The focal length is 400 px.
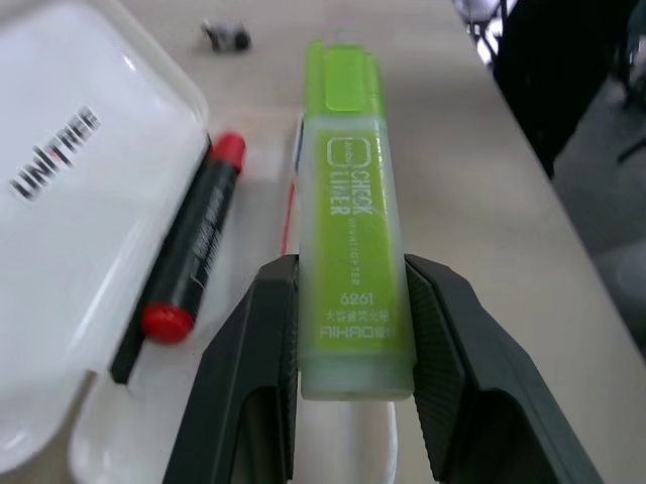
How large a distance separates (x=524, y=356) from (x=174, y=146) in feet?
0.59

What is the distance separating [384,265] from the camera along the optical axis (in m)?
0.09

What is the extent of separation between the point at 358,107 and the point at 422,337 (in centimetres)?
6.9

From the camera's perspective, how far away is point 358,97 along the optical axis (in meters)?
0.12

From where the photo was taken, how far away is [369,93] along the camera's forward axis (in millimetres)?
118

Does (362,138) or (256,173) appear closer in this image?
(362,138)

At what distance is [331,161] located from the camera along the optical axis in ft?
0.34

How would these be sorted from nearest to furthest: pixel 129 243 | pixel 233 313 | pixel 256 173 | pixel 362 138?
pixel 233 313 < pixel 362 138 < pixel 129 243 < pixel 256 173

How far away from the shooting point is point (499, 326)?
0.216 ft

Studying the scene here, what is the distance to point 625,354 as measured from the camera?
15.3 cm

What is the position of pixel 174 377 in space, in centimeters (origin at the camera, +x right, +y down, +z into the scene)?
(-5.1, 4.6, 13.6)

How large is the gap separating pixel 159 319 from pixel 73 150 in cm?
7.0

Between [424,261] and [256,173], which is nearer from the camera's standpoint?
[424,261]

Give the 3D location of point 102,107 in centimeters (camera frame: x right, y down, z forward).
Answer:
(-9.1, -5.6, 16.3)

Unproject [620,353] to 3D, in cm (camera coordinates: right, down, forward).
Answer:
(11.5, 4.3, 15.3)

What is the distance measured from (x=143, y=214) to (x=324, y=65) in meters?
0.10

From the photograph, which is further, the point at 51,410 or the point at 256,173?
the point at 256,173

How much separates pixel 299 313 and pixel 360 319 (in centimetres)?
1.3

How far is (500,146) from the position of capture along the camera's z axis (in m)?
0.26

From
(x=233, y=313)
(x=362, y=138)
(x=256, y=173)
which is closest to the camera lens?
(x=233, y=313)

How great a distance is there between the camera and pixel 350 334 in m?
0.08

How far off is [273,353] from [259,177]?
6.60 inches

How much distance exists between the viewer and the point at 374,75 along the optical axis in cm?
12.5
